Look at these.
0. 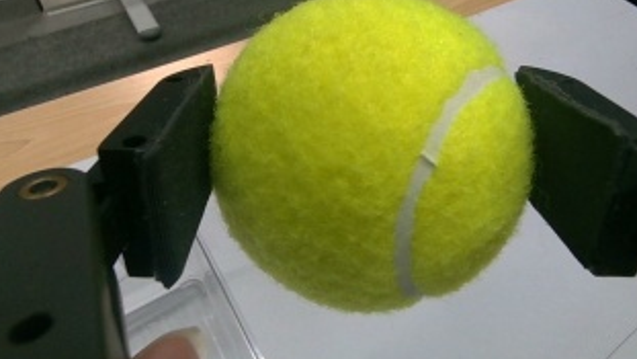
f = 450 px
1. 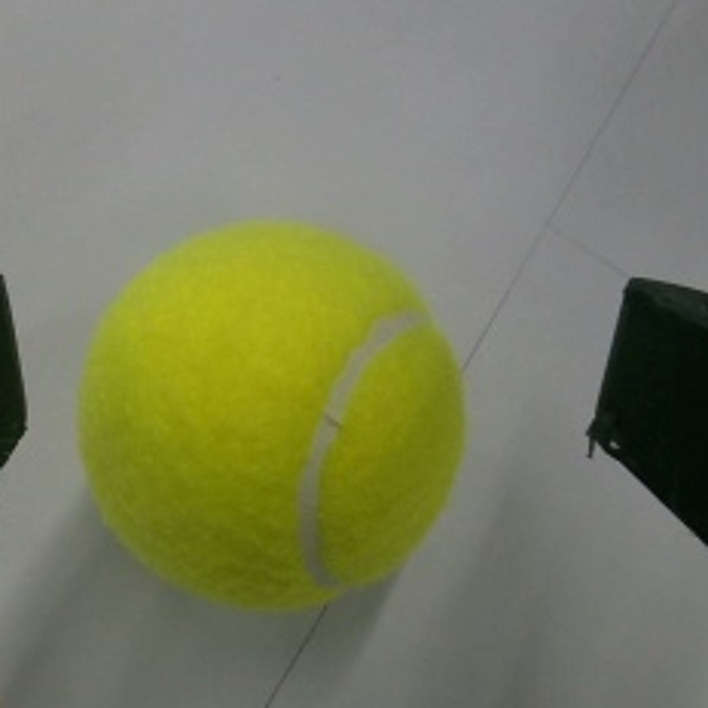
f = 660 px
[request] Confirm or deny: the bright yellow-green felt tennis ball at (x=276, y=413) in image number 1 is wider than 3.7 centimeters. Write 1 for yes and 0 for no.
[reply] 1
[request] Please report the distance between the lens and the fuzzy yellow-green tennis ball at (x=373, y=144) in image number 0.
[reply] ~7.7 centimeters
